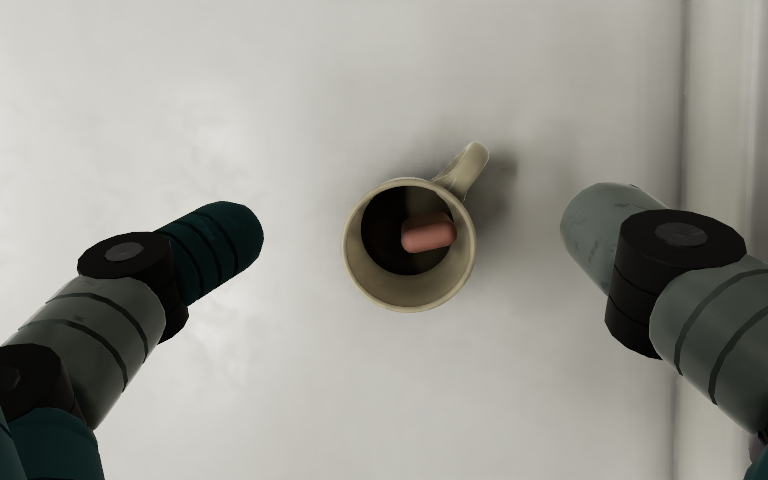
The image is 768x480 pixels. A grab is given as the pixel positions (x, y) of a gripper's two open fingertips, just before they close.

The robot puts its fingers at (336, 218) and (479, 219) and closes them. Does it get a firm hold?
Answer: Yes

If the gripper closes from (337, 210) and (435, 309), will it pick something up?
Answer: Yes

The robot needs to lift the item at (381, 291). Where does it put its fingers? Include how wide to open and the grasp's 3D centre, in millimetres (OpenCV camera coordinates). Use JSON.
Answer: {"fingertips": [[345, 201], [480, 246]], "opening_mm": 90, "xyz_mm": [18, -10, 377]}

